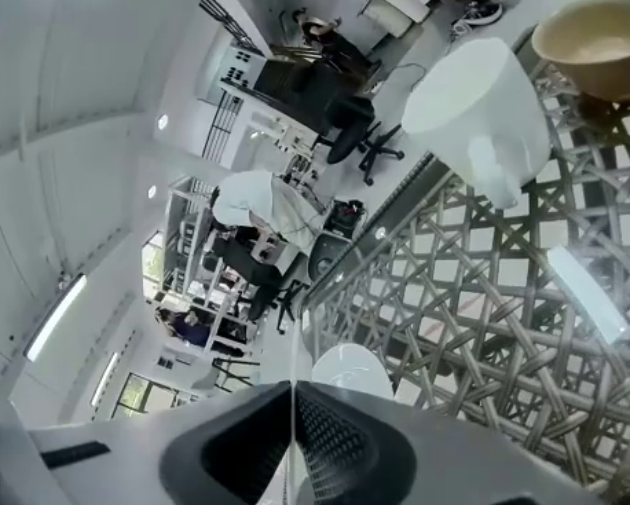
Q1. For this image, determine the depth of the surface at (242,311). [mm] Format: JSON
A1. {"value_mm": 4007}

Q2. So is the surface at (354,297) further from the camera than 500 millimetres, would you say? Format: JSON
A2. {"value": false}

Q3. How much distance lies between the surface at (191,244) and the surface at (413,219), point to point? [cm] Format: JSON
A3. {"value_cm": 295.3}

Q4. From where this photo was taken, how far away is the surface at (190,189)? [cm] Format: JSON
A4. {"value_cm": 267.5}

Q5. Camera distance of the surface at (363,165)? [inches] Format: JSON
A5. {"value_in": 86.5}

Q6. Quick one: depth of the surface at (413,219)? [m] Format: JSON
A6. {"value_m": 0.242}

